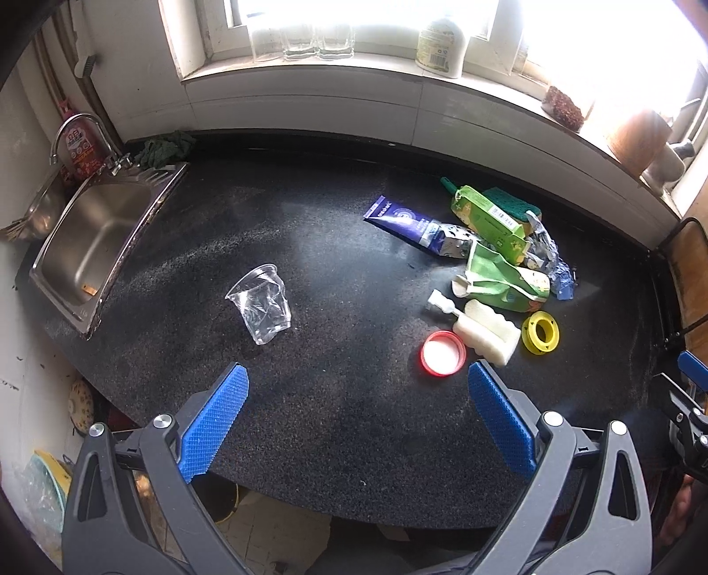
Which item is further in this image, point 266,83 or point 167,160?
point 167,160

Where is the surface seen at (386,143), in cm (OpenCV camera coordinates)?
(5.1, -23.9, 40.8)

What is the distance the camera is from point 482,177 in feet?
1.315

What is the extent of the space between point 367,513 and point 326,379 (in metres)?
0.162

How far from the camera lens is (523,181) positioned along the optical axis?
38.8 centimetres

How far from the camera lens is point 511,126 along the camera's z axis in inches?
12.28

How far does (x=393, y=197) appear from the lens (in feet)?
1.322

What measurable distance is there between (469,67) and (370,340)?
0.454m

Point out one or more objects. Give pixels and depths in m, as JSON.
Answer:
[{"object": "plastic cup", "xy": [261, 305], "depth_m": 0.314}]

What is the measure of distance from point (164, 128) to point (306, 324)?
58.3cm

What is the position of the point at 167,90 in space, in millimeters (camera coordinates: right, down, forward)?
(-386, -404, 342)

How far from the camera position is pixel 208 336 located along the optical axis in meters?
0.296

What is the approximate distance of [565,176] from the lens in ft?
1.117

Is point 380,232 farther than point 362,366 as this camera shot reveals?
Yes

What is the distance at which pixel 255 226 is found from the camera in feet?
1.220

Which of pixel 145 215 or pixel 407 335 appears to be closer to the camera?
pixel 407 335

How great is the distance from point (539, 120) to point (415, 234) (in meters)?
0.277

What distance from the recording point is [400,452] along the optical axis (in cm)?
24.7
